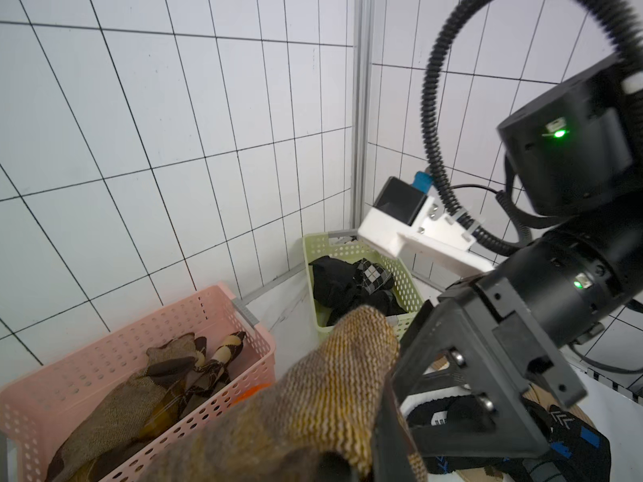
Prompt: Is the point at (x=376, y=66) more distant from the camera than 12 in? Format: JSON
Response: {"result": true}

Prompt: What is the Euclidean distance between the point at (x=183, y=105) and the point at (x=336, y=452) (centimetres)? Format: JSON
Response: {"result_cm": 49.7}

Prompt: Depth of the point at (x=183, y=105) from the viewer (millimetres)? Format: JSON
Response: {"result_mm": 445}

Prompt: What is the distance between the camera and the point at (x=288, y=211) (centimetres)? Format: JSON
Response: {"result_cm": 67.6}

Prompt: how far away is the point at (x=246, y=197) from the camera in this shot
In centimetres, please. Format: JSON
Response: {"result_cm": 58.3}

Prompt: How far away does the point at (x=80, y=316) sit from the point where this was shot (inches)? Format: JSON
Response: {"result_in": 18.4}

